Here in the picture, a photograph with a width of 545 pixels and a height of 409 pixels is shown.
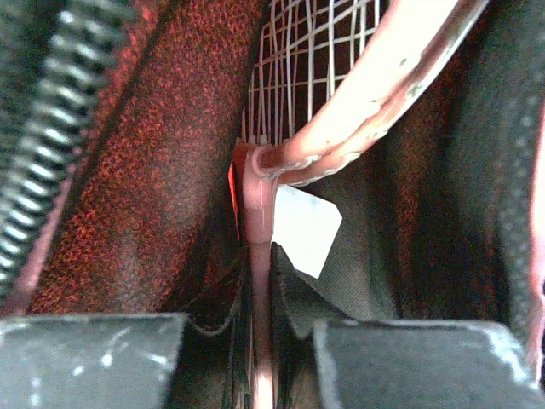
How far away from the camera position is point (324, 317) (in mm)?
77

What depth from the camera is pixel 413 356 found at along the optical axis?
0.105 feet

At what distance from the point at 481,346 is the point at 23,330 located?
4.6 cm

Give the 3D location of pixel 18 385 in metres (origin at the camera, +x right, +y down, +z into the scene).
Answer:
(-0.023, 0.016, 0.030)

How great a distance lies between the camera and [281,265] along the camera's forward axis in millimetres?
113

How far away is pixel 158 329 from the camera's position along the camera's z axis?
3.9 cm

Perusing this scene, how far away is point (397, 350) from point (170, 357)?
0.024 meters

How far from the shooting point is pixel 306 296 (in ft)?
0.298

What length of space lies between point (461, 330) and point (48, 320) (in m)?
0.042

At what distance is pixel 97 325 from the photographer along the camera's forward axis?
3.4 centimetres

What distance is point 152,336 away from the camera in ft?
0.124

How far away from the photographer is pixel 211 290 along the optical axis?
95 mm

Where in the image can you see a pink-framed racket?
(375, 95)

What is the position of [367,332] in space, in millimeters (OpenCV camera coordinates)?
(11, 14, 37)

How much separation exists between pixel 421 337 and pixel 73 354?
0.111 ft
